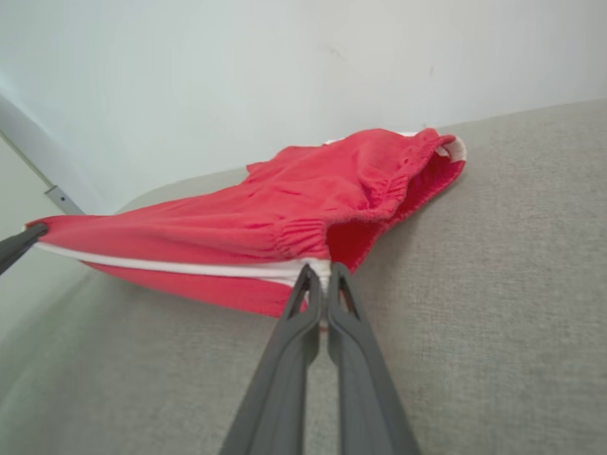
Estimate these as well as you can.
Prompt: Depth reading at the spot at (591, 129)? In mm, please. Roughly is fine. Number only.
Response: 213

Prompt: Has the spot at (212, 328) got more than 100 mm of space between it and the camera? Reply YES or NO.
Response: YES

Prompt: Of the two, the spot at (82, 365) and the spot at (26, 24), which is closest to the camera?
Response: spot at (82, 365)

Prompt: Report the depth value at the spot at (210, 93). In mm, please. Roughly is fine. Number only.
Response: 704

Prompt: Which one is more in the foreground, the spot at (571, 37) or the spot at (530, 417)?
Response: spot at (530, 417)

Prompt: Measure the straight-line distance from the spot at (591, 129) to the spot at (571, 37). In mm, please. Roughly is fine. Number only.
Response: 334

Prompt: What's the distance between the spot at (210, 93) and the spot at (530, 417)? In mm, please. Roughly is fine. Number only.
Response: 762

